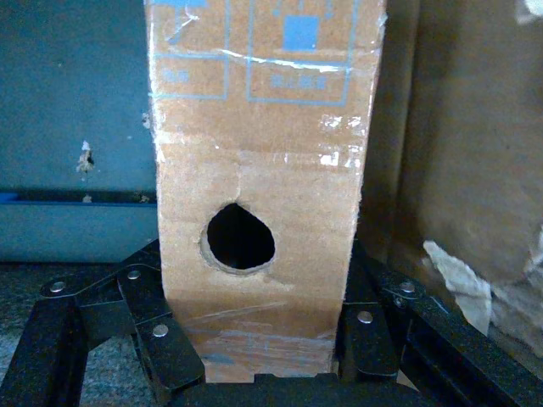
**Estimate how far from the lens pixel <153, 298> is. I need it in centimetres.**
9.8

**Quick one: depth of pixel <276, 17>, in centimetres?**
7.5

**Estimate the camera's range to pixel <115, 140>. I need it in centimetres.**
21.0

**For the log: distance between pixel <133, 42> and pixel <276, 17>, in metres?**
0.153

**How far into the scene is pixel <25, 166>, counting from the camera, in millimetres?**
209

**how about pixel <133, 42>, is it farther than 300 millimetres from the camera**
no

